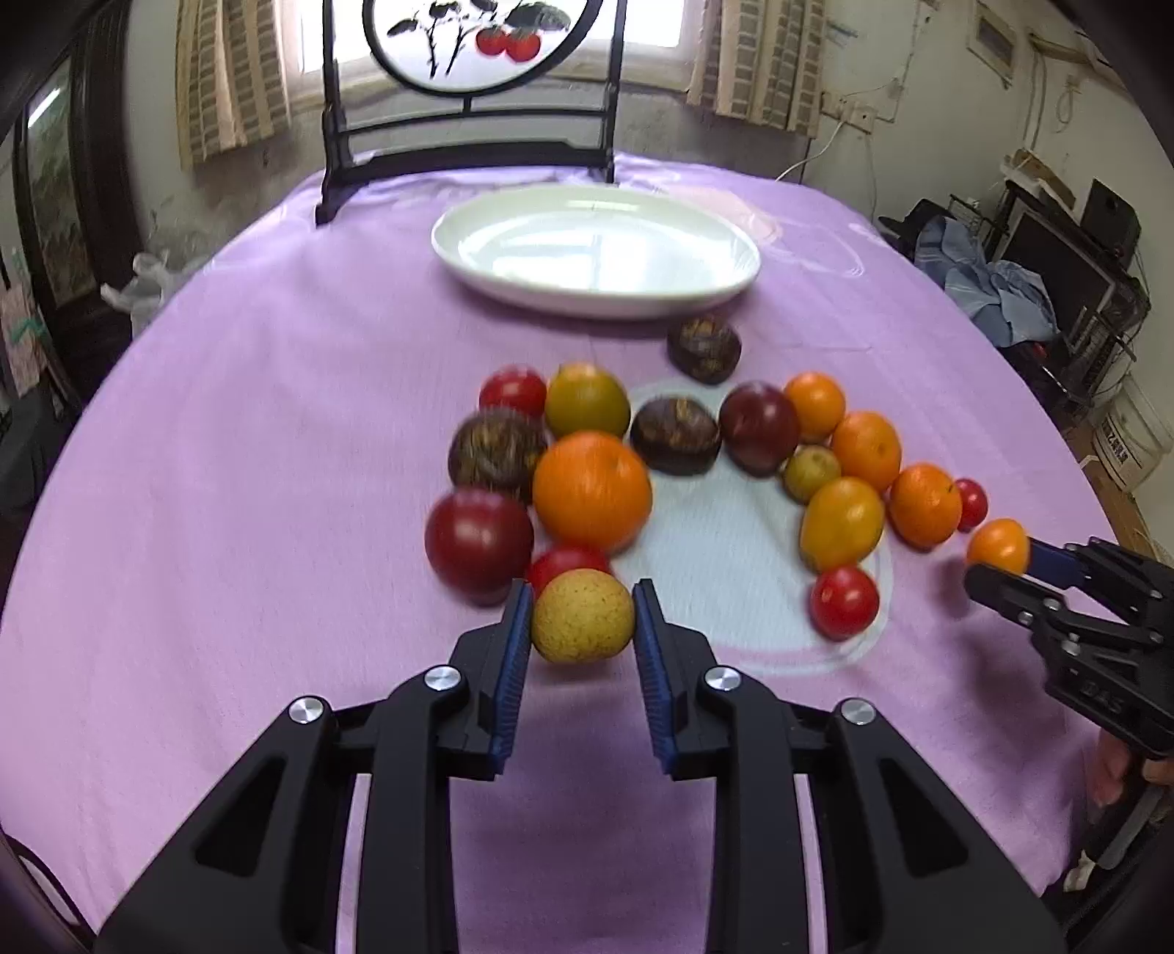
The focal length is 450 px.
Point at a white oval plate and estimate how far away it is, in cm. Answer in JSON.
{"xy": [564, 249], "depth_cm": 33.8}
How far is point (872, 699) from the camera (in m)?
0.140
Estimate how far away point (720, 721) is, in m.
0.068
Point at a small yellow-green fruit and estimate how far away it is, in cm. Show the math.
Pixel: (585, 614)
Edges: (582, 569), (582, 662)
Size in the image = 662 − 569 = 93 px
True size ≈ 2.4 cm
Depth = focal length × true size ÷ size in the image = 450 × 2.4 ÷ 93 = 11.6 cm
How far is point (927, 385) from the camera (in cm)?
28.0
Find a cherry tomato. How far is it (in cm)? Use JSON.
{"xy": [845, 601], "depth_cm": 14.6}
